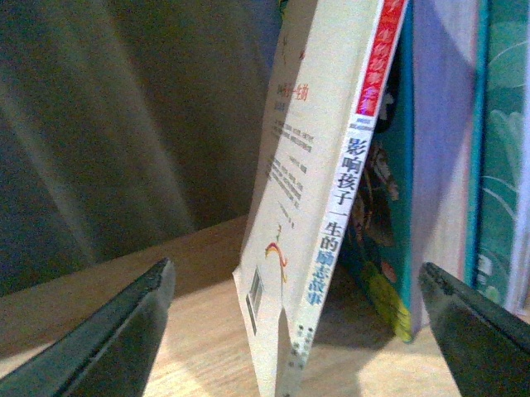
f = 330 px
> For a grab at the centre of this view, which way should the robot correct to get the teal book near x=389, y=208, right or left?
Right
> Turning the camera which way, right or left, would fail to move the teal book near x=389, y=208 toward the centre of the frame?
Left
